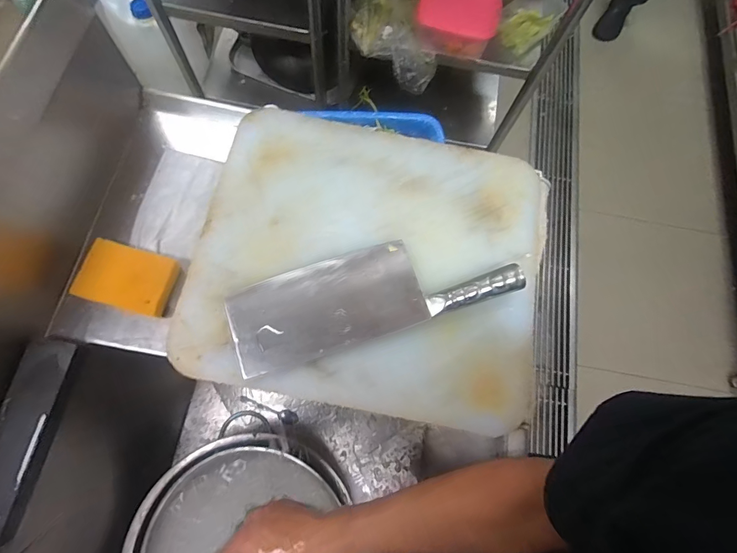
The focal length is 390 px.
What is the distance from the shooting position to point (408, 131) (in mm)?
951

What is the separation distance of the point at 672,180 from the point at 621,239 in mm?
355

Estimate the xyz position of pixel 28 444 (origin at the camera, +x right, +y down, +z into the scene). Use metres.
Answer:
(-0.358, 0.177, 0.413)

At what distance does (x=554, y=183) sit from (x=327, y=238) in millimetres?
1403

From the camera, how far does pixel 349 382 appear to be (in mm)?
414

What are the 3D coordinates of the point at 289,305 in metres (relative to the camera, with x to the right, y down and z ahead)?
(-0.088, 0.032, 0.437)

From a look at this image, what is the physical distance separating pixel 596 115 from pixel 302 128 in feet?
6.776

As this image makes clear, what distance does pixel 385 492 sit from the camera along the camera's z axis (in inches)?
32.01

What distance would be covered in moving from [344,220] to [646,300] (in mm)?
1696

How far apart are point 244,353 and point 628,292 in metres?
1.819

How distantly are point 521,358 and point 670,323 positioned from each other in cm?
153.5

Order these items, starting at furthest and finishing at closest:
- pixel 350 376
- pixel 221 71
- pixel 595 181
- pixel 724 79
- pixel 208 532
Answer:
1. pixel 595 181
2. pixel 724 79
3. pixel 221 71
4. pixel 208 532
5. pixel 350 376

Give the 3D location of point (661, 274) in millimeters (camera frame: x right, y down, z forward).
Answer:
(1212, -8, 1629)

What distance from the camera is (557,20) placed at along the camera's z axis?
3.313ft

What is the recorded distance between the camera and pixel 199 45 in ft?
4.306

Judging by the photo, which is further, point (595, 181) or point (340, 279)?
point (595, 181)

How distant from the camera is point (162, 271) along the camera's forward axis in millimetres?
458

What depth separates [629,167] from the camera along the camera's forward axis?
1.932 meters

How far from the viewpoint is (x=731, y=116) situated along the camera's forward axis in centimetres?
159.7

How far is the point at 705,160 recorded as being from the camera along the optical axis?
5.291ft

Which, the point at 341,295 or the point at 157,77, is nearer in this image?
the point at 341,295

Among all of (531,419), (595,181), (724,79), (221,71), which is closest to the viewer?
(531,419)

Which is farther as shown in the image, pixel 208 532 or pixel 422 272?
pixel 208 532
